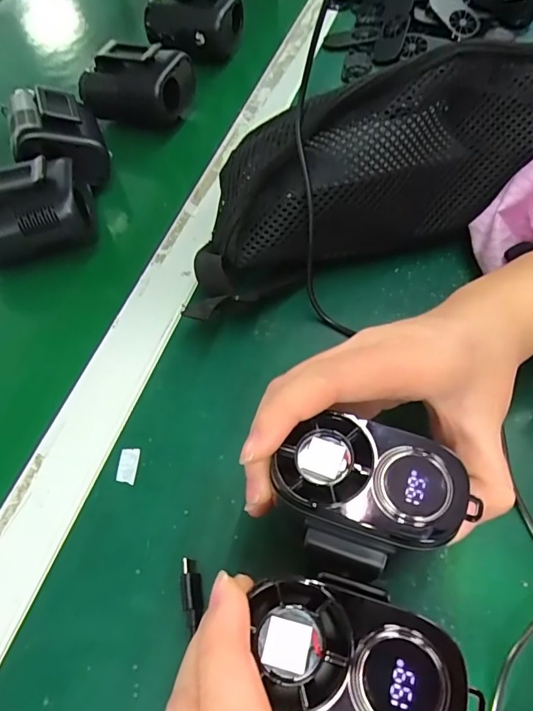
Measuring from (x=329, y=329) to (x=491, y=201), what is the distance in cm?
13.3

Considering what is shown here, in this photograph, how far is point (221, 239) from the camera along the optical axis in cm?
28.6

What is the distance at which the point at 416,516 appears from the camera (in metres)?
0.14

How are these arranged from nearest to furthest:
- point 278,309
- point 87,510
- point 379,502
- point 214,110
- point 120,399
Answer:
point 379,502
point 87,510
point 120,399
point 278,309
point 214,110

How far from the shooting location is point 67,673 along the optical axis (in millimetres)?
184

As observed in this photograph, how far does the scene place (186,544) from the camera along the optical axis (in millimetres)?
214

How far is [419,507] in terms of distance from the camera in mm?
140

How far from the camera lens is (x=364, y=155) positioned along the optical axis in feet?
0.87

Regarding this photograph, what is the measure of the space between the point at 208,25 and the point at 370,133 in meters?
0.30

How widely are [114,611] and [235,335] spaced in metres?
0.17

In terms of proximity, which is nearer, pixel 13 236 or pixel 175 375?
pixel 175 375

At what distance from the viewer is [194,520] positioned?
0.22m

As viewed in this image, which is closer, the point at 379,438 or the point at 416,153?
the point at 379,438

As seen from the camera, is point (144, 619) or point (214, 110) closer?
point (144, 619)

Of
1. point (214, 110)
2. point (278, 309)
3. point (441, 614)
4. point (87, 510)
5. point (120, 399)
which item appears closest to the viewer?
point (441, 614)

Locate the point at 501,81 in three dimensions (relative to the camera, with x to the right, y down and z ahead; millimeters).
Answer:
(134, -155, 272)

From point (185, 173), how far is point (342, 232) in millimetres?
260

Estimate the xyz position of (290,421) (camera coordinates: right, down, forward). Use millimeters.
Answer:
(8, 23, 151)

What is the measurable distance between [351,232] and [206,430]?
0.15 metres

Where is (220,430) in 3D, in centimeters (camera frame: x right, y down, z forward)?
(-2.6, 4.3, 24.9)

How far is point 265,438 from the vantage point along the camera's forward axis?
0.490 ft

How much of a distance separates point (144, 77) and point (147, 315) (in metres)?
0.22

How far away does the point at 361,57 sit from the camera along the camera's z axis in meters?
0.48
